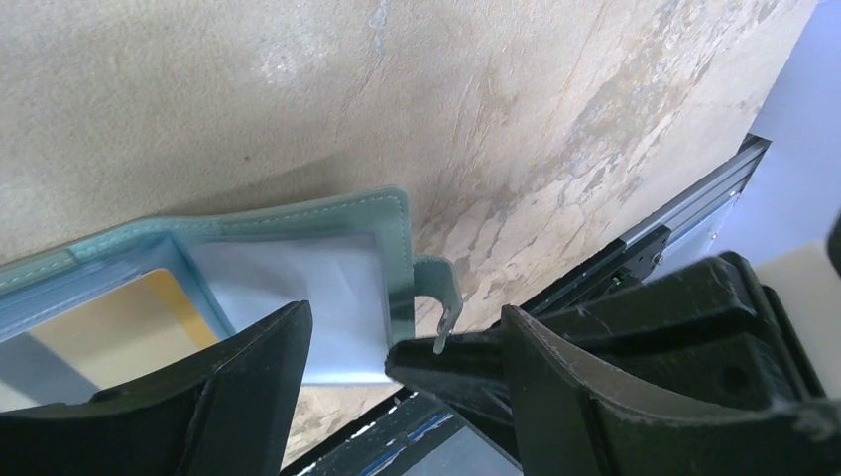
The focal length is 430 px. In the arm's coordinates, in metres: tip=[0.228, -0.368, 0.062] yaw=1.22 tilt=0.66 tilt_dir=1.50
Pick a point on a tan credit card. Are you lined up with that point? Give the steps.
Tan credit card: at (135, 329)
Spot straight below the gripper: (395, 302)
Error right in the picture ~ -0.076 m
Error up in the picture ~ 0.003 m
Picture right, in the arm's axes = (cos(yaw), sin(yaw)) = (cos(1.22), sin(1.22)) = (0.344, 0.939)
Picture up, in the arm's axes = (-sin(yaw), cos(yaw)) = (-0.939, 0.344)
Move = error right * picture right + error up * picture up = -0.076 * (0.344, 0.939) + 0.003 * (-0.939, 0.344) = (-0.029, -0.070) m
Target = tip + move = (0.228, -0.368) + (-0.029, -0.070) = (0.199, -0.438) m
Distance to move = sqrt((-0.029)**2 + (-0.070)**2) = 0.076 m
Lined up (within 0.02 m)? 0.076 >= 0.02, so no
